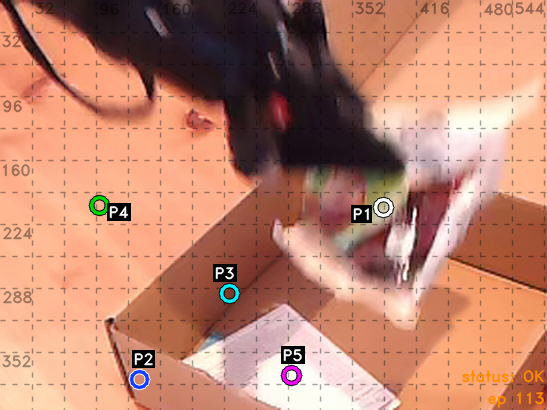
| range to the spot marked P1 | 42.8 centimetres |
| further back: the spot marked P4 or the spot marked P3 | The spot marked P4 |
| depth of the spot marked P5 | 51.0 centimetres |
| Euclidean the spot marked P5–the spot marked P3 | 7.3 centimetres |
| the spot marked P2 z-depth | 48.8 centimetres |
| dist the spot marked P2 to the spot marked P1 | 16.8 centimetres |
